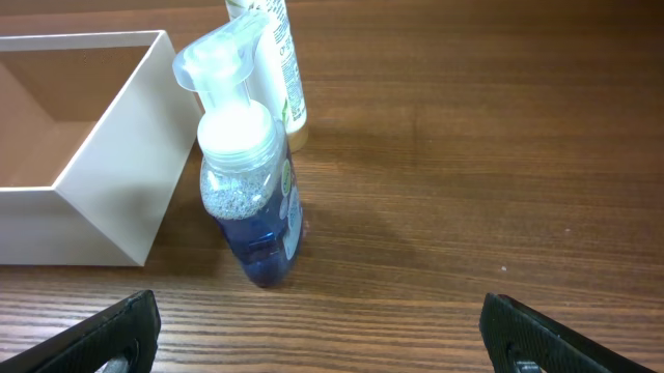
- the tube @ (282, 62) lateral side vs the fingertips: Left.
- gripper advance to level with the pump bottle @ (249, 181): 9 cm.
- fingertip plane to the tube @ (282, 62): 21 cm.
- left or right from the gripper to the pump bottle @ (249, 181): Left.
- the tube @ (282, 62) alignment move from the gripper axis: 4 cm left and 5 cm up.
